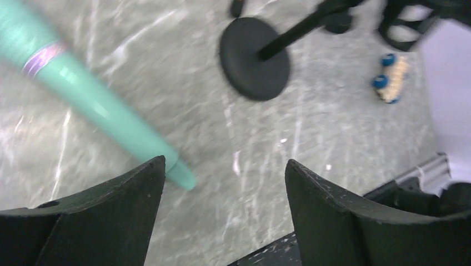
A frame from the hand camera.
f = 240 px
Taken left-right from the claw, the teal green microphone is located 146 mm to the left.
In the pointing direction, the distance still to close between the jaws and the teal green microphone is 80 mm.
